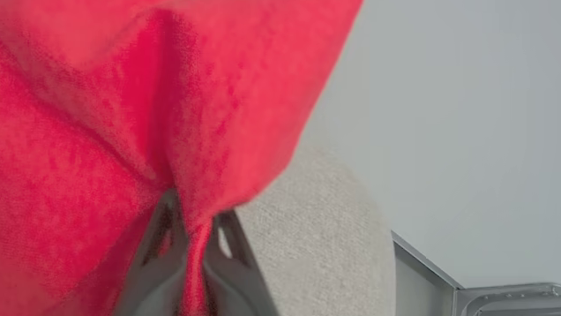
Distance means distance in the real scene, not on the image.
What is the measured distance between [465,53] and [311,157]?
29.3cm

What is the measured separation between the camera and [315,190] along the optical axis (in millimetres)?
334

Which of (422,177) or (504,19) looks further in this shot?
(422,177)

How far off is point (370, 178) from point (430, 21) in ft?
1.03

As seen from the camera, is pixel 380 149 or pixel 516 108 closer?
pixel 516 108

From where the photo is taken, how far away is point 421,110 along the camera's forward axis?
627 mm

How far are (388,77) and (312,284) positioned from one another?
1.211ft

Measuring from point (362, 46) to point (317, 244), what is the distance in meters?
0.32

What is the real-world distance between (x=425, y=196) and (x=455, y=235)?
0.445 ft

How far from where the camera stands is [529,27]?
50.2cm

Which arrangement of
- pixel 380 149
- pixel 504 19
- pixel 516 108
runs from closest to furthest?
pixel 504 19 < pixel 516 108 < pixel 380 149

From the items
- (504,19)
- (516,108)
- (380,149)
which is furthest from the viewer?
(380,149)

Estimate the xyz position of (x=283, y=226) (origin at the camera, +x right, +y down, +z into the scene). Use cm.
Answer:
(0.1, 4.6, 29.3)

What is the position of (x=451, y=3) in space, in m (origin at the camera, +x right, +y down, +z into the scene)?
(0.174, -0.161, 0.493)

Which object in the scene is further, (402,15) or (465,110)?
(465,110)

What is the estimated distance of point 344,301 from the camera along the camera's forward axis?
308 millimetres

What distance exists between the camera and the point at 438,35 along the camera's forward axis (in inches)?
20.76

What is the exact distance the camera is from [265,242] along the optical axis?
0.28 m

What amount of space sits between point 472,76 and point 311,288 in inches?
15.33

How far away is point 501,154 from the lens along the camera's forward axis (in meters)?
0.67

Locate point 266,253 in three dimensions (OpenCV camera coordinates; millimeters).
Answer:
(-9, 60, 272)

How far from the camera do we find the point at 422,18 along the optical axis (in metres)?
0.51

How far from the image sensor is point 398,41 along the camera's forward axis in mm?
542
